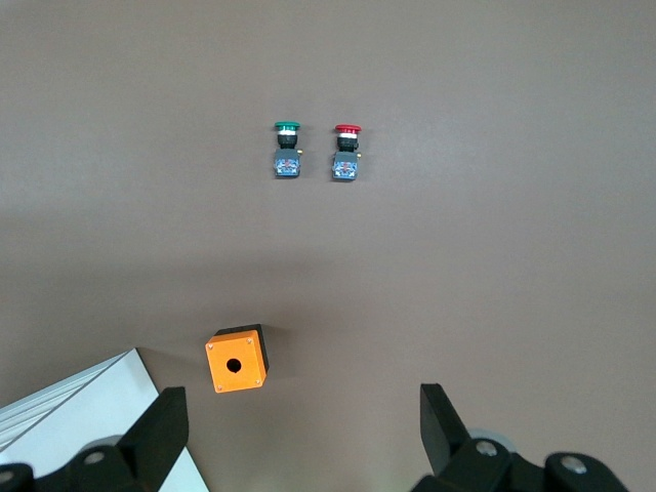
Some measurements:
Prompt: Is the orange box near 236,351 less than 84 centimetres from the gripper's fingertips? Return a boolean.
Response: True

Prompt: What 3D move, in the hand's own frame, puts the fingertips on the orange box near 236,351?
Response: Left by 12.3 centimetres, down by 14.0 centimetres, forward by 40.5 centimetres

